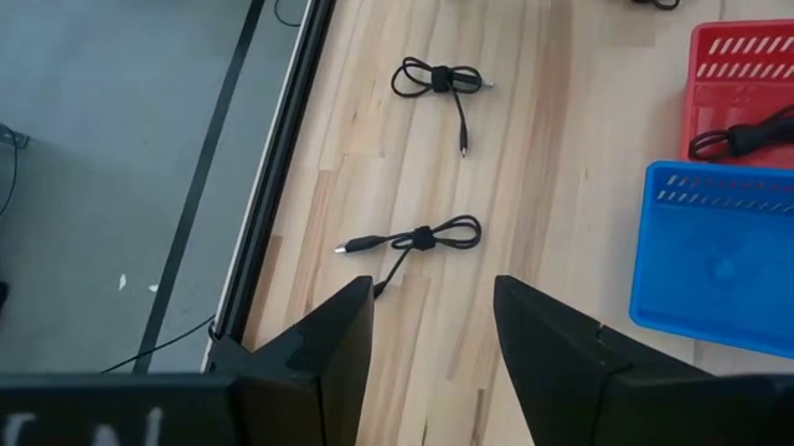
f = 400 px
Determine the vertical component, in the gripper camera image, of the red basket at (x=740, y=84)'s offset from the gripper's pointing line. (in inches)
Approximately 2.1 in up.
In this wrist-cam shot, is the blue basket at (x=712, y=291) on the left or the right side of the fingers?
Right.
If the gripper were to line up with the red basket at (x=740, y=84), would it shift left or right?
Going by the photo, right.
Checking: how far is the red basket at (x=740, y=84) from my camera right now? (in inches)
Roughly 12.5 in from the viewpoint.
How much reach is still needed along the approach axis to get level with the blue basket at (x=712, y=291)? (in inches)
The blue basket at (x=712, y=291): 6.5 in.
